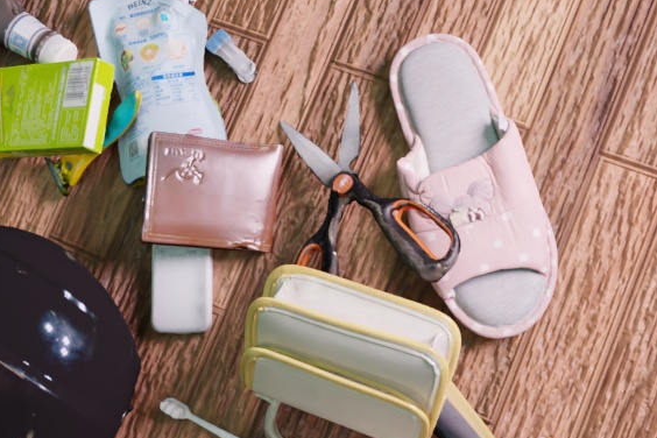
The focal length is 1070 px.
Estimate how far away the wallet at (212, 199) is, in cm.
94.6
